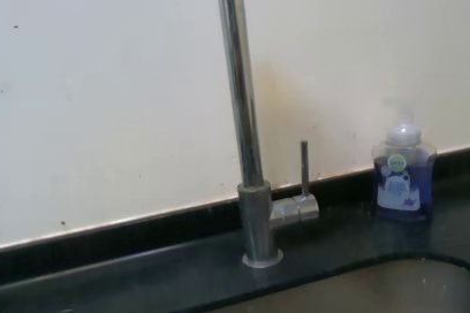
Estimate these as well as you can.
Query: Given the faucet, is the soap bottle down or up from it in the picture?
Result: up
Query: Is the width of the soap bottle too great for fingers that open to 20 cm?
Result: no
Query: In this image, would the faucet be right or left of the soap bottle?
Result: left
